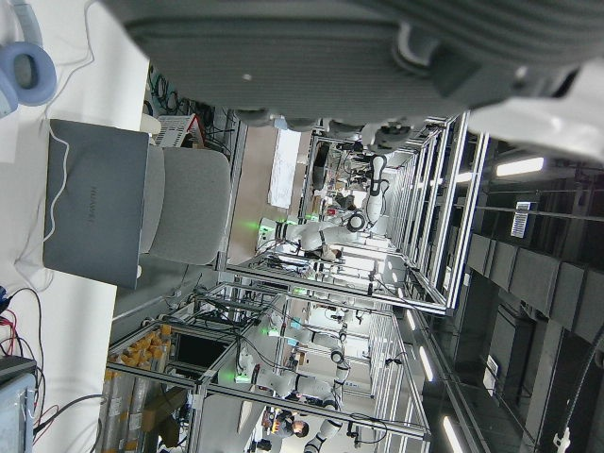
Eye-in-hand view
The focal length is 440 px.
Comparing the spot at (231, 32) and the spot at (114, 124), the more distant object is the spot at (114, 124).
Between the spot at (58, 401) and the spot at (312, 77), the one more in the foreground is the spot at (312, 77).
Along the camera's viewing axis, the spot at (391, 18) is 3.3 inches out.
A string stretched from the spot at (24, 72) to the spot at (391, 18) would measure 35.1 inches.
